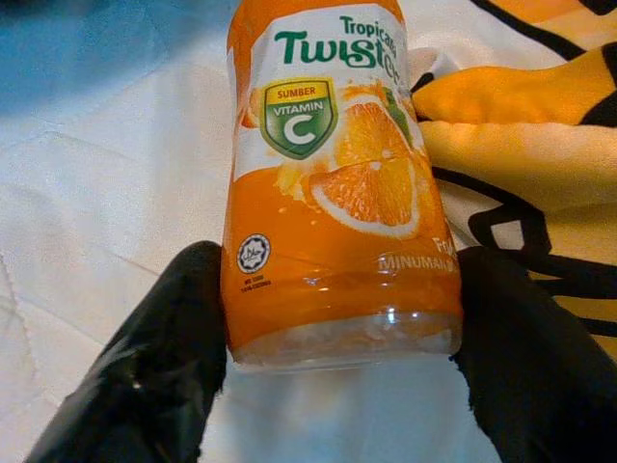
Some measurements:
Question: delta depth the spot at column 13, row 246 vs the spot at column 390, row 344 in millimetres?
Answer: I'd say 52 mm.

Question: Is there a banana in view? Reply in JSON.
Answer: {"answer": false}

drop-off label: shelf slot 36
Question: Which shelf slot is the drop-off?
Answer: Shelf slot 36

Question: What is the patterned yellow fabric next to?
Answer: The patterned yellow fabric is next to the bottle.

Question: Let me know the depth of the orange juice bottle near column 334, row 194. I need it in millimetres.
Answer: That's 76 mm.

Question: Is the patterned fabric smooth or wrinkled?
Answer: The patterned fabric is wrinkled.

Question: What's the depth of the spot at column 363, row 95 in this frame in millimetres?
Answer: Looks like 88 mm.

